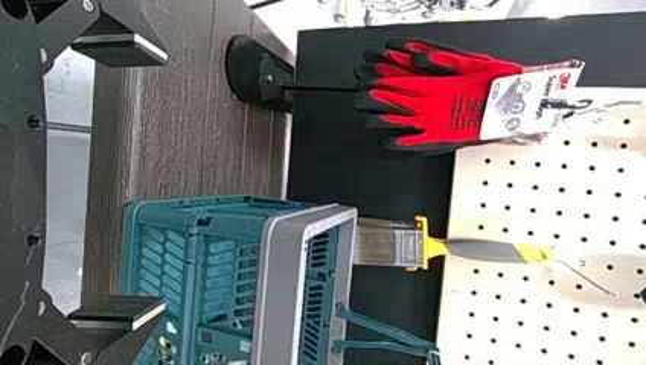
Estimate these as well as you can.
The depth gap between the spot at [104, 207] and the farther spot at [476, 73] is 8.7 cm.
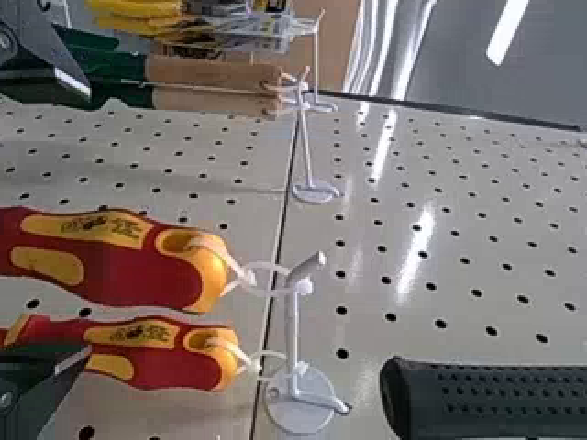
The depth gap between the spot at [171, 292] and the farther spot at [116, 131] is 25.6 cm.
